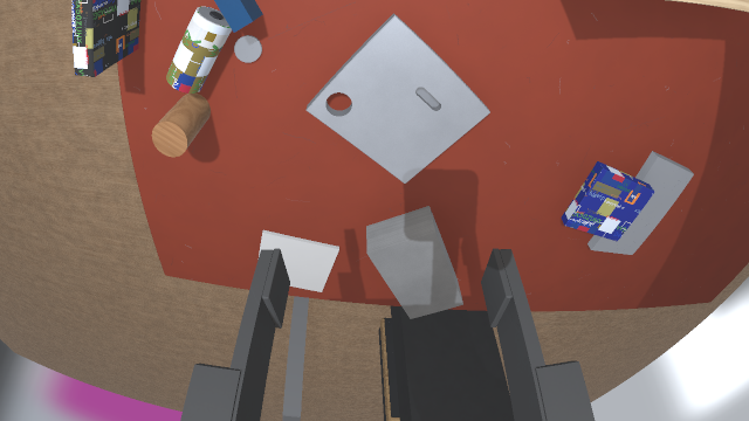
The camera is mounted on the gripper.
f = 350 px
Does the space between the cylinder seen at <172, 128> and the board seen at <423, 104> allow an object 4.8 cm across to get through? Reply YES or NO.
YES.
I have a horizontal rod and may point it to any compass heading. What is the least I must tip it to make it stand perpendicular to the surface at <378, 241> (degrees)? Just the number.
0
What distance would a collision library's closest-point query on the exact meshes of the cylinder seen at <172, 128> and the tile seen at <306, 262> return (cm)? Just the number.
11.1
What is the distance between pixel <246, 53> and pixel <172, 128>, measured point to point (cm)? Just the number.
6.6
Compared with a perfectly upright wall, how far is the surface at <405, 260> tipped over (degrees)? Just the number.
90
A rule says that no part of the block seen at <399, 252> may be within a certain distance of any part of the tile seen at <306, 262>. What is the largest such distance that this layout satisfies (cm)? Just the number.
3.2
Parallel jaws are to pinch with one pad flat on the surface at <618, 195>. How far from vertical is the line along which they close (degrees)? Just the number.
9
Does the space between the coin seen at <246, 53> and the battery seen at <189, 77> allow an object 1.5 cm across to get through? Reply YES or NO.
NO.
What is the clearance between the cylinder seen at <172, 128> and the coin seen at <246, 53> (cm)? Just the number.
4.0
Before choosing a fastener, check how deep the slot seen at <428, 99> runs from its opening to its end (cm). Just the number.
0.6
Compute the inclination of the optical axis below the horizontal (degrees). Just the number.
48
